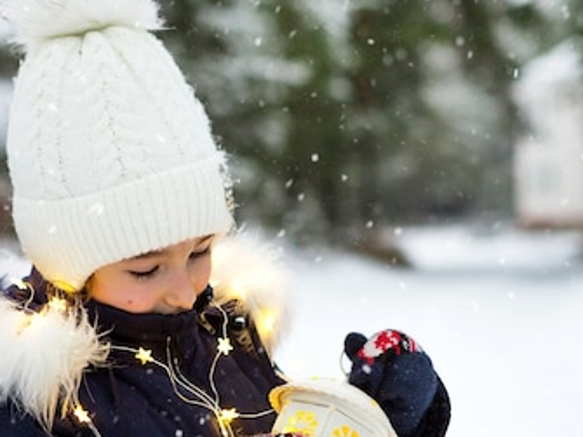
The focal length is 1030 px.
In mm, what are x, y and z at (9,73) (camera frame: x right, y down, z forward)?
(-3442, -1761, 12657)

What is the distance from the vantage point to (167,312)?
163 cm

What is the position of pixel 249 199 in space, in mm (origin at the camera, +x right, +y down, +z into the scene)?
(-557, -253, 13789)

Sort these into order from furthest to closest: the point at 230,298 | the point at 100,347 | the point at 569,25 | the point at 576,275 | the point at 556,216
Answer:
the point at 556,216, the point at 576,275, the point at 569,25, the point at 230,298, the point at 100,347

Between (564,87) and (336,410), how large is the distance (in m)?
13.5

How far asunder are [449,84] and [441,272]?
2.78 metres

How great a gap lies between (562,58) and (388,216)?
728 cm

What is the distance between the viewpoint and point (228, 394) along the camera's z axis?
1.67 metres

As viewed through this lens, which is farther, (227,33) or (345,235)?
(345,235)

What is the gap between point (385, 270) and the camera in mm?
14536

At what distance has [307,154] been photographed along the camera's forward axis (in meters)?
13.8

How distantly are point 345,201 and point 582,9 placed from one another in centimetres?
609

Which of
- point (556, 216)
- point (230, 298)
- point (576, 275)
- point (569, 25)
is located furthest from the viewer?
point (556, 216)

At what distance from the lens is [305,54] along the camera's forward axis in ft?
40.7

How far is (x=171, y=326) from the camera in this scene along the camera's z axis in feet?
5.31

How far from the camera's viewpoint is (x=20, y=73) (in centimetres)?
176

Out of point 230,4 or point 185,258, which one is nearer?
point 185,258

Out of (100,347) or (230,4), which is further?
(230,4)

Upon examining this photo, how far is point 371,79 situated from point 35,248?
13.0 meters

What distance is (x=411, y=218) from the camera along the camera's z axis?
25869mm

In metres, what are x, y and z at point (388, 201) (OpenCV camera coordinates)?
(2.03, -0.36, 21.66)

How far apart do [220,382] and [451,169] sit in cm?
2707

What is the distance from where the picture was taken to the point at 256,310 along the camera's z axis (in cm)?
189
